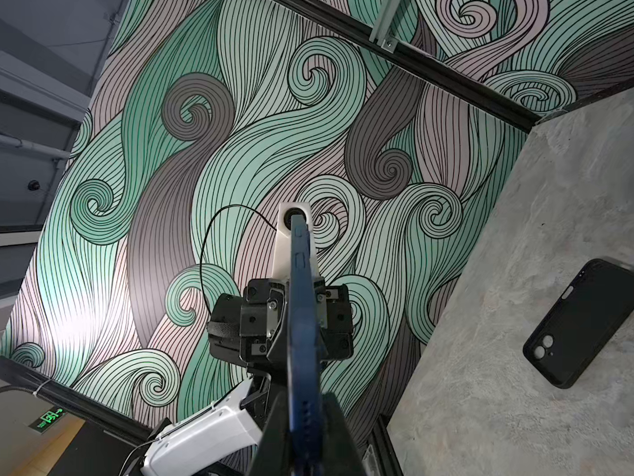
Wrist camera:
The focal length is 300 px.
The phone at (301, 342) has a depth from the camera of 7.8 cm.
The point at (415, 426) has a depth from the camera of 60.9 cm.
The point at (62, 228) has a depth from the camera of 70.4 cm.
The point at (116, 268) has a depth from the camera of 71.5 cm.
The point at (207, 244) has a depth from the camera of 71.7 cm.
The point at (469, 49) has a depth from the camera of 60.2 cm.
